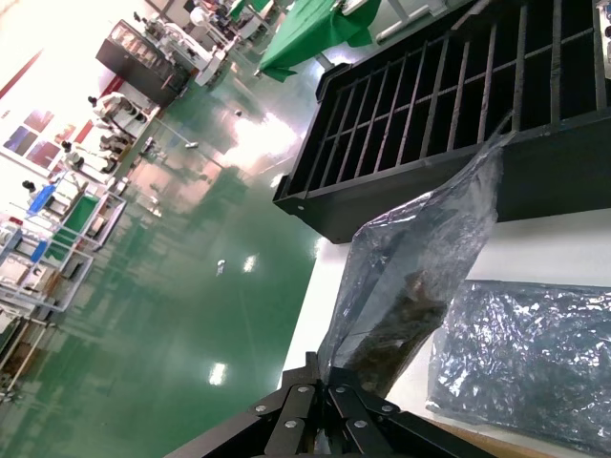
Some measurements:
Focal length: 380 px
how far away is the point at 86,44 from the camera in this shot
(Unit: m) 6.62 m
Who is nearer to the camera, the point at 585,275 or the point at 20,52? the point at 585,275
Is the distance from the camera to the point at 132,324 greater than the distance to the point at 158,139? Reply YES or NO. NO
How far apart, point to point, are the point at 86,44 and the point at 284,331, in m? 7.03 m
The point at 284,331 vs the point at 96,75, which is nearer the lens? the point at 284,331
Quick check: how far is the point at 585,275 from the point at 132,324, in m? 3.89 m
